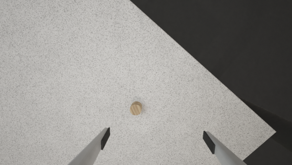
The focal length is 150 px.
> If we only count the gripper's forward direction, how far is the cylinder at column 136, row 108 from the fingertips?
222 mm
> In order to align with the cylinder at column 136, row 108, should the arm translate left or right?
left
